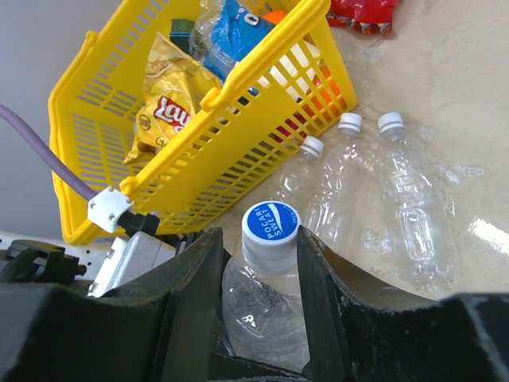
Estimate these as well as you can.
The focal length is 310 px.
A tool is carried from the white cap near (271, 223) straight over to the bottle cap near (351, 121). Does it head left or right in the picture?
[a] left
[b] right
[b] right
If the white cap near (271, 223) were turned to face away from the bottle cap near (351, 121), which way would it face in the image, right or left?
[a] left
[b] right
[a] left
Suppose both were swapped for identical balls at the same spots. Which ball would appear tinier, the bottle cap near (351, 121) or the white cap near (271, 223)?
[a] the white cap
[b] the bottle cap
[b] the bottle cap
